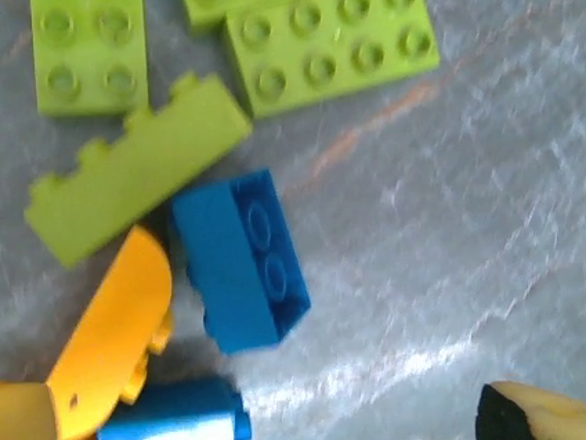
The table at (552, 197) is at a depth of 8.2 in.
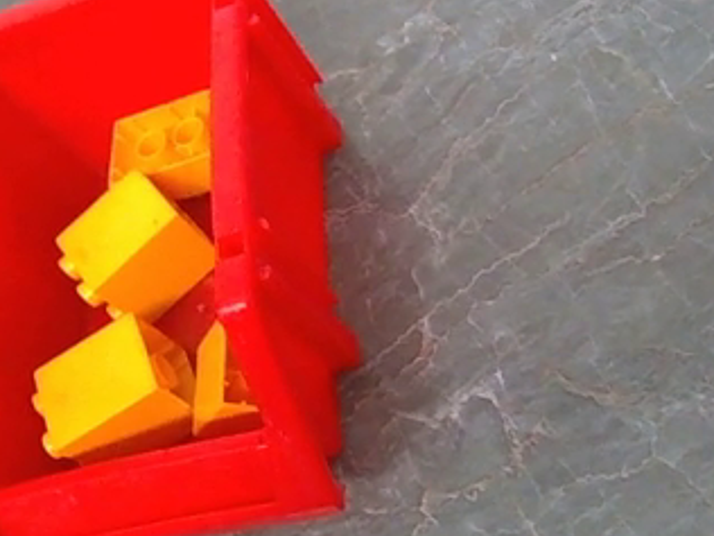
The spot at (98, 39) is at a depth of 12.6 in.
